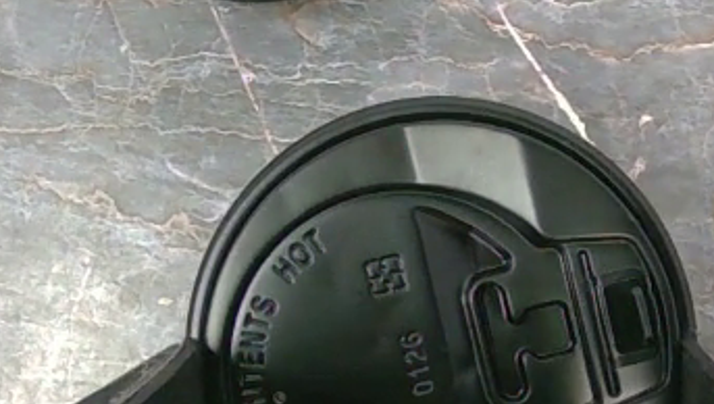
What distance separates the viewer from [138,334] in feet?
0.859

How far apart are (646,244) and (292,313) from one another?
0.196ft

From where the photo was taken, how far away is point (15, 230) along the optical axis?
0.267 m

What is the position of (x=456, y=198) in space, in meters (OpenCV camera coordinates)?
(0.017, 0.000, 0.147)

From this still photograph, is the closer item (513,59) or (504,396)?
(504,396)

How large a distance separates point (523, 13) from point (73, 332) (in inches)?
6.28

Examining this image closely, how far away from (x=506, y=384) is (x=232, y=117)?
5.85 inches

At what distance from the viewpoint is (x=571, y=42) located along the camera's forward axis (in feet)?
0.873

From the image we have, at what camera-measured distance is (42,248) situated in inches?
10.46

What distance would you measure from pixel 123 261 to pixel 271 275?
0.129m

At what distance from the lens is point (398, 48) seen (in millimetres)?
268

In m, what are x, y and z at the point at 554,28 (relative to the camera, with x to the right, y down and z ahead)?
(0.059, -0.051, 0.267)

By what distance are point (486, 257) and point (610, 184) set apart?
0.98 inches

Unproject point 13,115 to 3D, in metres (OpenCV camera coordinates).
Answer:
(-0.097, -0.024, 0.271)

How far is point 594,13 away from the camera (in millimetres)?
267

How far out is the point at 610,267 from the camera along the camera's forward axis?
0.476 ft

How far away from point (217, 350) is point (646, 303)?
71mm

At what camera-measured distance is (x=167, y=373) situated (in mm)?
130

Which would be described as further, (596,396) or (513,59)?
(513,59)

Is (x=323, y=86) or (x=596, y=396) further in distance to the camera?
(x=323, y=86)

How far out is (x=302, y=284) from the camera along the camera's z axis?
146 millimetres
